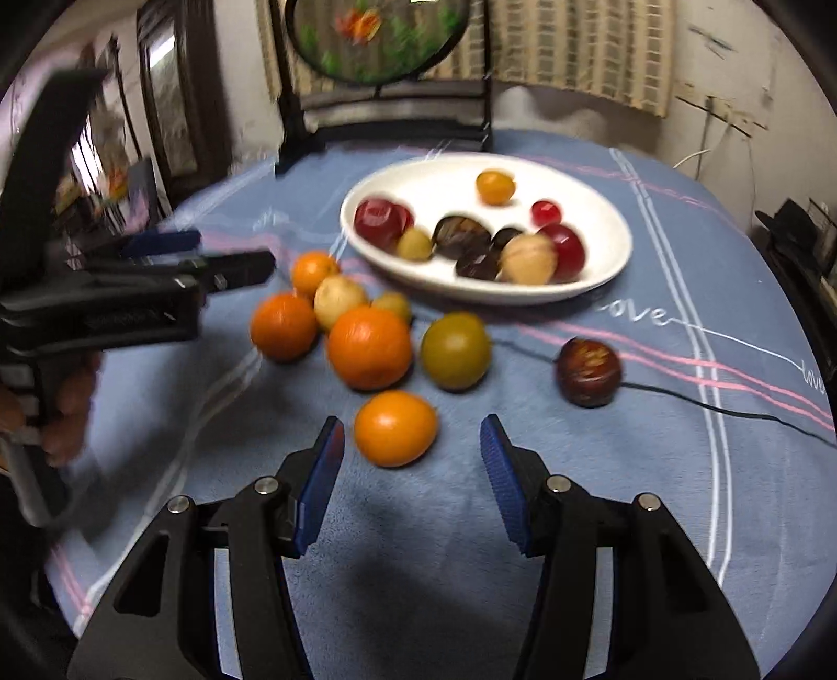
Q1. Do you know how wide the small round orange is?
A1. around 3.6 cm

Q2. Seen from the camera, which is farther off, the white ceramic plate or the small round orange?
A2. the white ceramic plate

